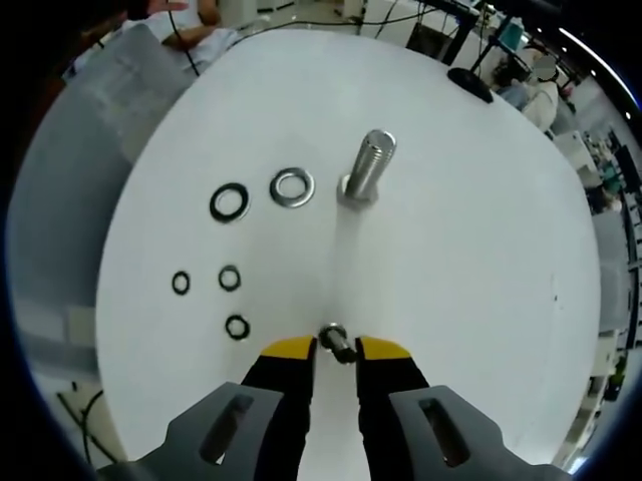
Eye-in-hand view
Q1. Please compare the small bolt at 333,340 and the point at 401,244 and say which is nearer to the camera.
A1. small bolt at 333,340

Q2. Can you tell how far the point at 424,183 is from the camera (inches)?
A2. 6.9

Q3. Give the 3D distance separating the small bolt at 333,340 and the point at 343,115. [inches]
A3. 8.0

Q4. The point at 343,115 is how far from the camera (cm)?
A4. 18.9

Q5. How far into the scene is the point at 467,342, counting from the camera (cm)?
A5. 14.4

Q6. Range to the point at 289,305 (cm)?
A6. 14.0

